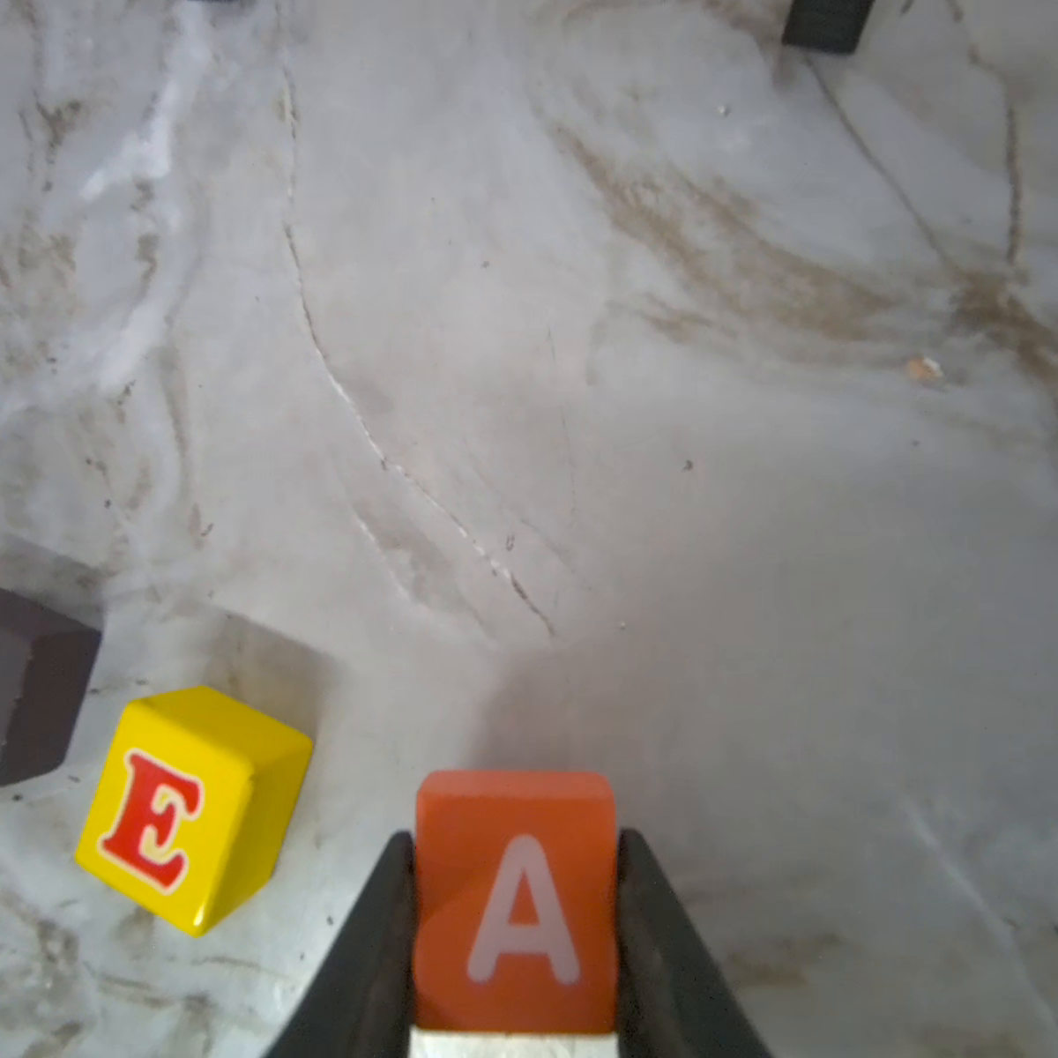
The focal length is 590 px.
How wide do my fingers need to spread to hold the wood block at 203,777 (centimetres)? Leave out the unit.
3.3
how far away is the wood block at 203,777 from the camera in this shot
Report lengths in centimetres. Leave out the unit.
10.0
